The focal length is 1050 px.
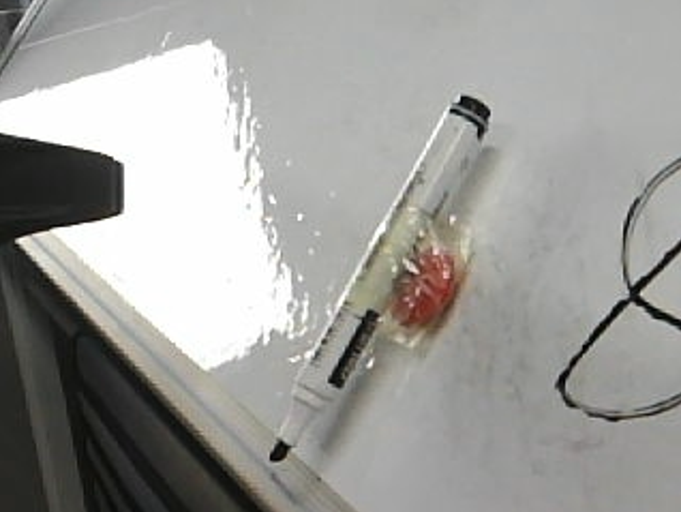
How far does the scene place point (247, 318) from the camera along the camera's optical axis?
451mm

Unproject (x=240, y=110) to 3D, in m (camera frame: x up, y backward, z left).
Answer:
(0.073, -0.545, 0.050)

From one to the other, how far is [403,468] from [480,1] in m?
0.20

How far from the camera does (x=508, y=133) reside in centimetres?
37.3

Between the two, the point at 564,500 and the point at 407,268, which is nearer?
the point at 564,500

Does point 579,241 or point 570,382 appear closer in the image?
point 570,382

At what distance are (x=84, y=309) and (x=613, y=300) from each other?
34.8 centimetres

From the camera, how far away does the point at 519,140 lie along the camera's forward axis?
0.37 metres

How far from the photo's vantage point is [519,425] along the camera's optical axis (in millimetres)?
305

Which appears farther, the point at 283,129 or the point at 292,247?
the point at 283,129

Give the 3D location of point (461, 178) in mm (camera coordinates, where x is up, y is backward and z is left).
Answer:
(27, -362, -42)

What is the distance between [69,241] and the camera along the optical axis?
25.07 inches

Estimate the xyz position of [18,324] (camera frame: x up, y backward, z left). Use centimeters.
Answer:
(-5.9, -90.7, 27.0)

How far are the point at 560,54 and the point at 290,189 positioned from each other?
0.15m

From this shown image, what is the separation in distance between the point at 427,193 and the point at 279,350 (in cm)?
10.4

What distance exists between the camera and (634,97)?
1.094 feet

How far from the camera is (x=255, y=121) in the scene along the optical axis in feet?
1.73

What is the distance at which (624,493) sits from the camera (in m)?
0.27

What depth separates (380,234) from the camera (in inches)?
14.04

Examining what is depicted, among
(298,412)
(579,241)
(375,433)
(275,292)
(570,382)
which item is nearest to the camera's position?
(570,382)

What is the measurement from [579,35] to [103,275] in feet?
1.03

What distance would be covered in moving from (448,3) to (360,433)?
0.622ft

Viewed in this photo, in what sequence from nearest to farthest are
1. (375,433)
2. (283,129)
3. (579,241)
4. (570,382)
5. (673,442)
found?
(673,442)
(570,382)
(579,241)
(375,433)
(283,129)
